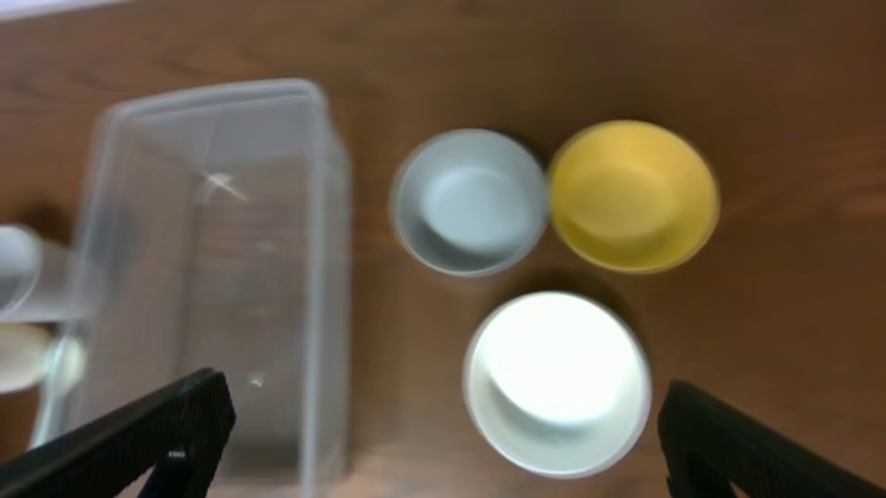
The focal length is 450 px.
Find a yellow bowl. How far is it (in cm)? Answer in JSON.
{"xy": [634, 198], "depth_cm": 36.9}
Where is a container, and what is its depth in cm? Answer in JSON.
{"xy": [213, 235], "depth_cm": 42.4}
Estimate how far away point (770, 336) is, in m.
0.329
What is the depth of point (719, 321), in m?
0.337
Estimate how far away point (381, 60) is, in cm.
44.6
